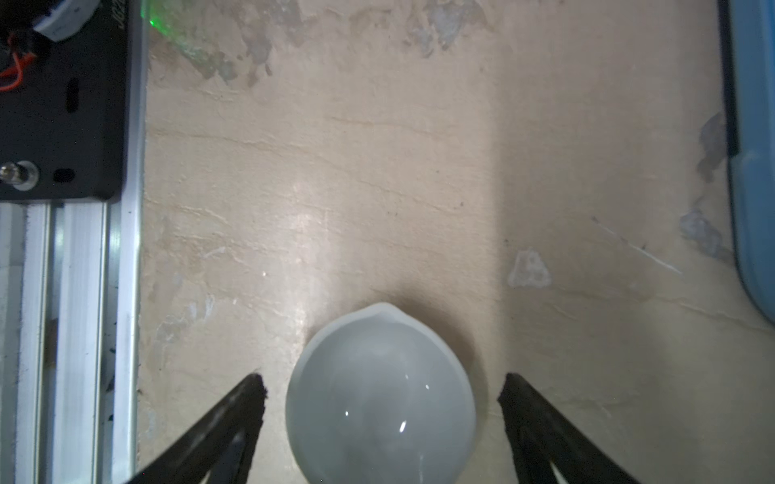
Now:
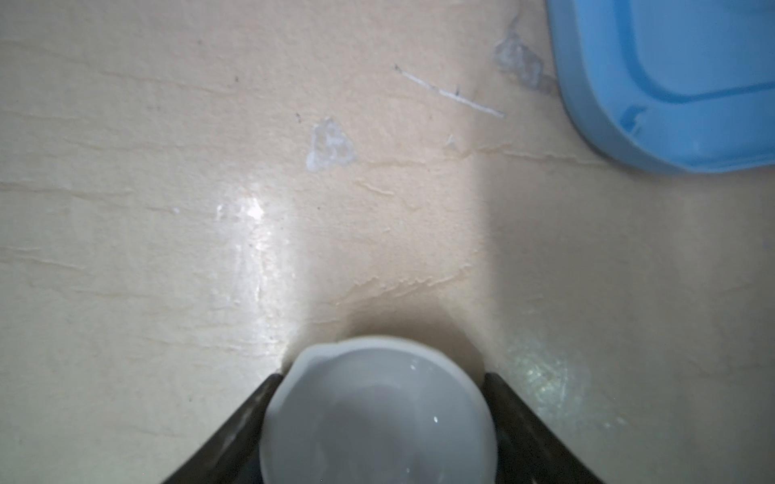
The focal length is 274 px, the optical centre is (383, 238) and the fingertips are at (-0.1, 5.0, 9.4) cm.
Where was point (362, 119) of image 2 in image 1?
[559, 254]
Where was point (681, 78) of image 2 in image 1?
out of view
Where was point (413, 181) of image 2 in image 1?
[596, 312]
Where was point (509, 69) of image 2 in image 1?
[691, 236]
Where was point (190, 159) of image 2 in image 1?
[412, 258]
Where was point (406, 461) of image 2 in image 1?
out of view
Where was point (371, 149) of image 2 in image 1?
[563, 279]
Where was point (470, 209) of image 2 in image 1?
[645, 345]
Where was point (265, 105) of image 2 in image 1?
[481, 228]
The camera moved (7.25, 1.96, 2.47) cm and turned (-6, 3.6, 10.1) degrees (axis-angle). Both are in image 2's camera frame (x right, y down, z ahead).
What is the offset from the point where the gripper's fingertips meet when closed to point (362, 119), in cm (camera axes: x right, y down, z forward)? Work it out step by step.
Match in image 1: (559, 254)
Lens distortion: small
Without the rotation = (559, 254) rotated by (6, -3.6, -10.1) degrees = (534, 197)
Shift in x = 534 - 362 = 172 px
Pixels from centre = 534 - 383 = 151 px
Depth = (focal length * move right - pixels from centre * move ahead) / shift = (274 * 7.25 - 151 * 2.47) / 172 = (1986.5 - 372.97) / 172 = 1613.53 / 172 = 9.4 cm
Right of the camera ~ -0.7 cm
Down from the camera ~ -3.8 cm
Offset = (right, down, depth) - fingertips = (-0.7, -3.8, 9.4) - (-0.1, 5.0, 9.4) = (-0.6, -8.8, 0.0) cm
If I closed now, would that point be between the fingertips? no
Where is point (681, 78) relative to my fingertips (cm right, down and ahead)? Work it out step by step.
Match in image 1: out of view, so can't triangulate
Depth ~ 8.7 cm
Right of the camera ~ 9.5 cm
Down from the camera ~ -4.8 cm
Offset = (right, down, depth) - fingertips = (9.5, -4.8, 8.7) - (-0.1, 5.0, 9.4) = (9.6, -9.8, -0.7) cm
If I closed now, would that point be between the fingertips? no
